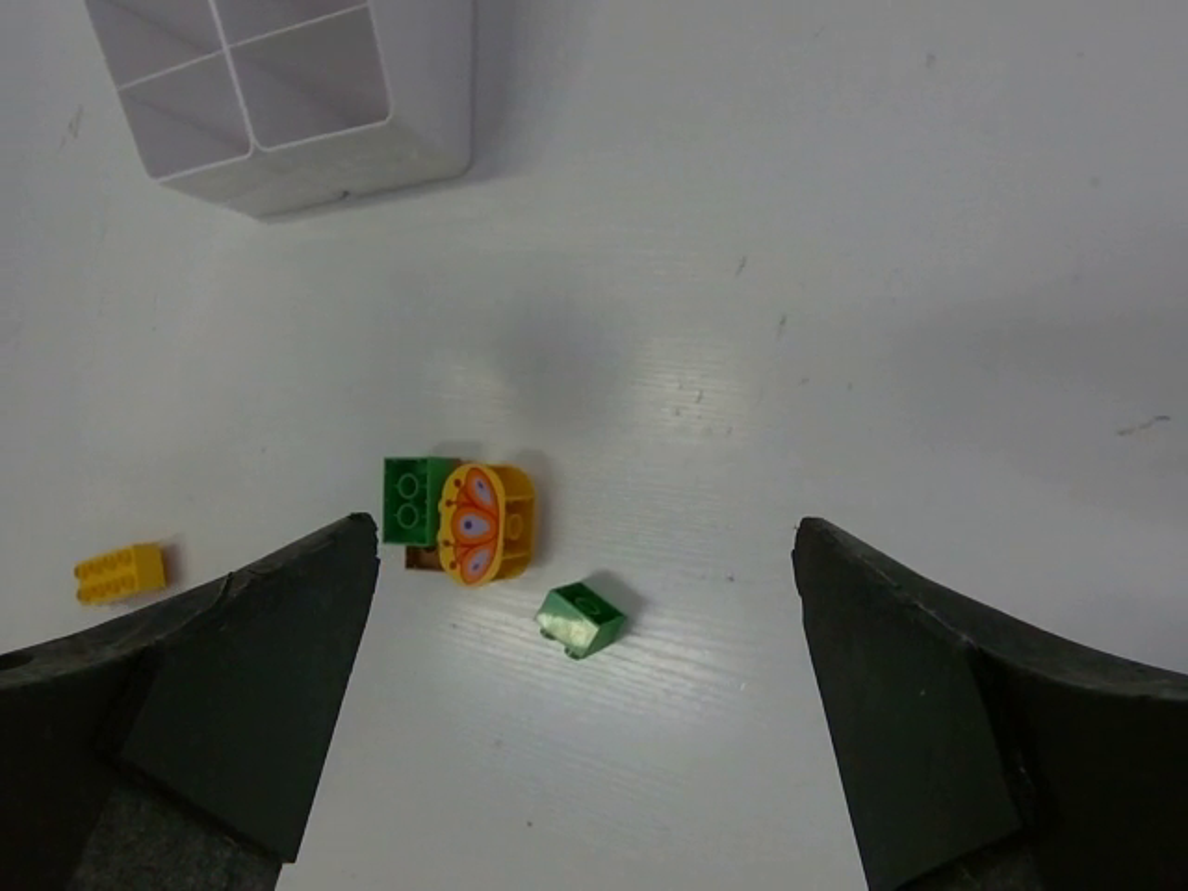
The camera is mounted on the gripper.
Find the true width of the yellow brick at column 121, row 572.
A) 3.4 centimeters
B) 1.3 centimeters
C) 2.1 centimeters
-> A
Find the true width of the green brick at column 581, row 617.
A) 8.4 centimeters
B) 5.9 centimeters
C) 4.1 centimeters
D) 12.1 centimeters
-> C
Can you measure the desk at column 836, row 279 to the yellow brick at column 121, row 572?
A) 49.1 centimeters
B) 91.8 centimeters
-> A
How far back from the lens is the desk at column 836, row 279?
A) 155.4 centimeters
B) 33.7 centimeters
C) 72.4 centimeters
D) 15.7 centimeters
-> B
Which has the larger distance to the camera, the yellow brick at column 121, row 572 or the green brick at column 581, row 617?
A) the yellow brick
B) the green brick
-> A
